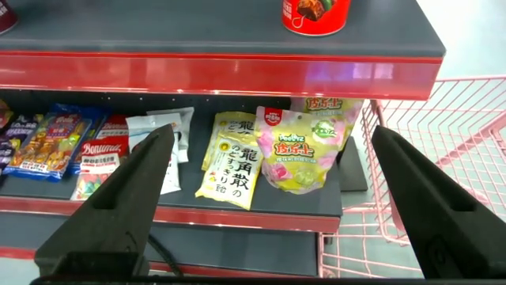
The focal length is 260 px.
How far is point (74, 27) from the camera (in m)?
0.287
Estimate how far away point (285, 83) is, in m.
0.255
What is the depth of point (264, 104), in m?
0.701
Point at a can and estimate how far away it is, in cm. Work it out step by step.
Position in the image: (313, 17)
Endpoints: (282, 18), (346, 18)
Size in pixels = 346 - 282 = 64 px
Actual size ~ 6.1 cm
Depth = focal length * actual size / size in pixels = 260 * 6.1 / 64 = 24.8 cm
